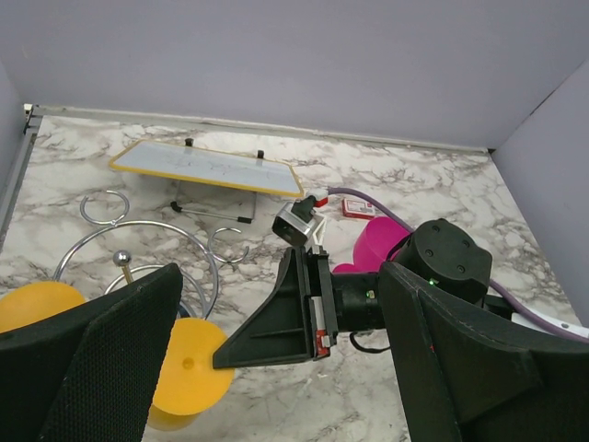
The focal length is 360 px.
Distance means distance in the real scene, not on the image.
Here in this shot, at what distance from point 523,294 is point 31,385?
2.975 feet

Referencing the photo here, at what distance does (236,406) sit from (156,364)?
17.99 inches

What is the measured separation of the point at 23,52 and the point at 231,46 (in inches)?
14.37

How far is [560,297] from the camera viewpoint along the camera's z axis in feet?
2.648

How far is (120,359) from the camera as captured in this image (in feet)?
0.314

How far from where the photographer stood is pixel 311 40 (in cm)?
69.4

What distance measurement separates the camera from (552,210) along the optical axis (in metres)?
0.899

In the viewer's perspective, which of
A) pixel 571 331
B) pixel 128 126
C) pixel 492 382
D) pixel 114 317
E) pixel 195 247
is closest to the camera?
pixel 492 382

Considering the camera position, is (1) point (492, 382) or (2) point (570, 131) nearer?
(1) point (492, 382)

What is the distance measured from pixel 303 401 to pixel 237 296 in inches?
7.70

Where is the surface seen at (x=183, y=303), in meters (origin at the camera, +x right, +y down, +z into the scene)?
(-0.181, 0.123, 0.570)

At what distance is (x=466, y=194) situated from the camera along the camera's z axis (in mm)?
910

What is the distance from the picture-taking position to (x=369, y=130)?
3.028ft

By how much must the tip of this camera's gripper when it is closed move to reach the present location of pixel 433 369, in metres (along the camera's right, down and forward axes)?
(0.042, 0.019, -0.056)

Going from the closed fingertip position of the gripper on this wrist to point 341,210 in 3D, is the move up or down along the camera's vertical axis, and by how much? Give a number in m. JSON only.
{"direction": "up", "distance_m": 0.051}

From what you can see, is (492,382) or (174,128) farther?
(174,128)

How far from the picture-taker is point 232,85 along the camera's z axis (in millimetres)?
752

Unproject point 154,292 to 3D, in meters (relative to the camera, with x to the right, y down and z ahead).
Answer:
(-0.047, 0.022, 0.118)

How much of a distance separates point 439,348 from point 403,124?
0.911 metres

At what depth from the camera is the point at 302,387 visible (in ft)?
1.835

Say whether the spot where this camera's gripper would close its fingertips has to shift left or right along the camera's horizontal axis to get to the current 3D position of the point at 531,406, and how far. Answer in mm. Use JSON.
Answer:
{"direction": "right", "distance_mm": 45}

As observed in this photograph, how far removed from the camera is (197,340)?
298 mm

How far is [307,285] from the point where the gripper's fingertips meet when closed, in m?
0.180

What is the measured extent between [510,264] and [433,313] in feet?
2.816

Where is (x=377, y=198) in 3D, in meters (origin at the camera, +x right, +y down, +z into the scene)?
(0.179, -0.062, 0.810)

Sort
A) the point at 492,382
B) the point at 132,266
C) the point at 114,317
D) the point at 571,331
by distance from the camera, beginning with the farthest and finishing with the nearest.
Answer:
the point at 132,266 > the point at 571,331 > the point at 114,317 > the point at 492,382

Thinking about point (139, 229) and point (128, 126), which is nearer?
point (139, 229)
